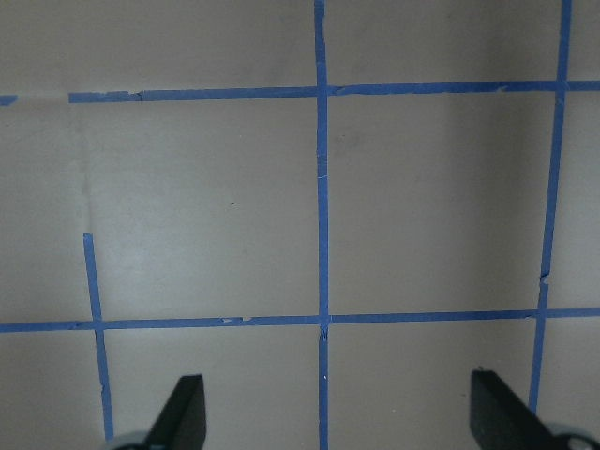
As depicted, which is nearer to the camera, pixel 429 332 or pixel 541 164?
pixel 541 164

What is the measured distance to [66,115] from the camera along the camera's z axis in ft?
1.408

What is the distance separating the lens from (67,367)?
18.91 inches

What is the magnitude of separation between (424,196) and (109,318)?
361 millimetres

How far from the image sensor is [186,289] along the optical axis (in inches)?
18.28

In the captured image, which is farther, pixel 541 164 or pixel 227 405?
pixel 227 405

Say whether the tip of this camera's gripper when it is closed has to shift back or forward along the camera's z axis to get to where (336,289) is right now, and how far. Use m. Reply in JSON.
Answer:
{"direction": "forward", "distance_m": 0.306}

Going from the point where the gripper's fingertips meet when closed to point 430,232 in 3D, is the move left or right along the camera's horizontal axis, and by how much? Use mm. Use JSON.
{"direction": "right", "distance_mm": 121}

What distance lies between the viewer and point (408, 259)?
0.460 meters

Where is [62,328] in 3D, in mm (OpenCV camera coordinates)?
(-265, 116, 471)

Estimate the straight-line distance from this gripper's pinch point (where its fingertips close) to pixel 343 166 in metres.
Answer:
0.306

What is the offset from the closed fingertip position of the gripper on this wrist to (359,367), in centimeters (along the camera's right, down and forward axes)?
(4.9, 10.2, 32.3)

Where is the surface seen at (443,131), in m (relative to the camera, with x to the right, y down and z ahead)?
(0.139, -0.091, 0.435)

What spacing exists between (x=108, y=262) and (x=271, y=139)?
21.6cm

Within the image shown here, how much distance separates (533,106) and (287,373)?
38.1 centimetres

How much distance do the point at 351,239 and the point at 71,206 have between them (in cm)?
29.1

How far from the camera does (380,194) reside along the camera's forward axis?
1.466 ft

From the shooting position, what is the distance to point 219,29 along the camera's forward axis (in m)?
0.415

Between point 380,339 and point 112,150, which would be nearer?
point 112,150

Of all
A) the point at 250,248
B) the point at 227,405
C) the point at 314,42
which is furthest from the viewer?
the point at 227,405

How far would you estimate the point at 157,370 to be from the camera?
0.482 meters

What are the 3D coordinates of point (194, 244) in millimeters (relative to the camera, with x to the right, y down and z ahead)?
(-116, 23, 455)

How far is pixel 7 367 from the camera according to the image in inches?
18.88

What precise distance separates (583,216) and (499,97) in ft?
0.511

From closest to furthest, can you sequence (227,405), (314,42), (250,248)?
1. (314,42)
2. (250,248)
3. (227,405)

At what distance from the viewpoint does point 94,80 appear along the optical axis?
42.3 centimetres

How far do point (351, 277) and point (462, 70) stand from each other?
0.236 metres
